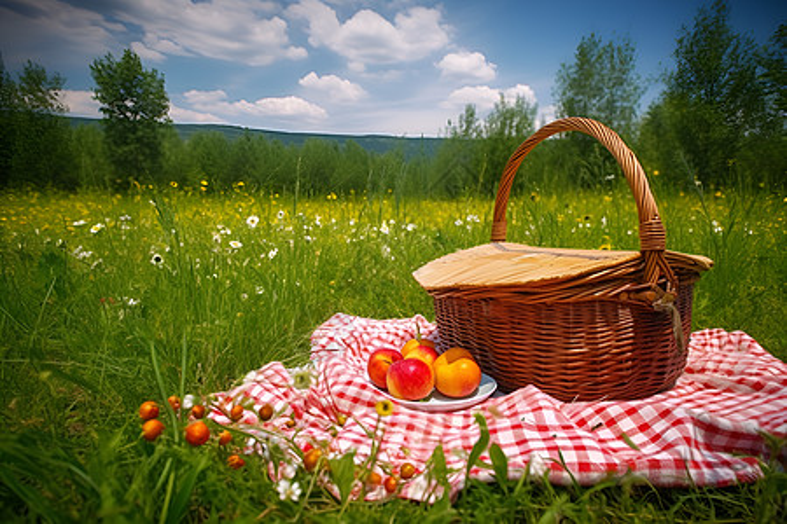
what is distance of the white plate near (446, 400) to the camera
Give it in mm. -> 757mm
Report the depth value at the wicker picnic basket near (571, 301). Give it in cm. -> 69.0cm
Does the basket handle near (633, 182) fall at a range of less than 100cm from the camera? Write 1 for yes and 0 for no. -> 1
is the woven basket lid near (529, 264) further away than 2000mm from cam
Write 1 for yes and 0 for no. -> 0
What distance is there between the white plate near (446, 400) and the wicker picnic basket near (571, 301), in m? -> 0.224m
